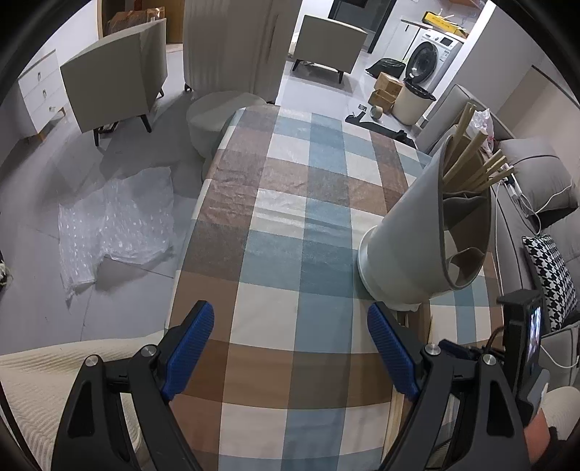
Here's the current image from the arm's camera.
The surface at [140, 104] is at a depth of twenty-three inches.
The surface at [320, 273] is at a depth of ten inches.
The surface at [376, 296] is at a depth of nine inches.
The surface at [224, 336] is at a depth of eight inches.
The surface at [381, 411] is at a depth of seven inches.
The surface at [100, 220] is at a depth of twenty inches.
